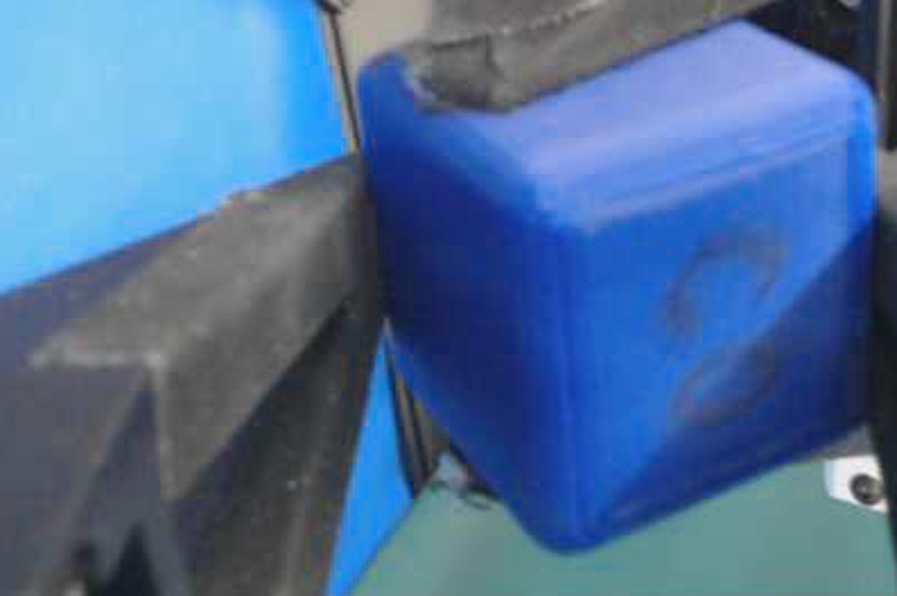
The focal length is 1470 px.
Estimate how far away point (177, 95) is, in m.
0.53
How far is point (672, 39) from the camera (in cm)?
14.2
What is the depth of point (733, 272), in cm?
12.9
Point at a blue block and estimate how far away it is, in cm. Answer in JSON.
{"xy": [626, 258], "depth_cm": 12.3}
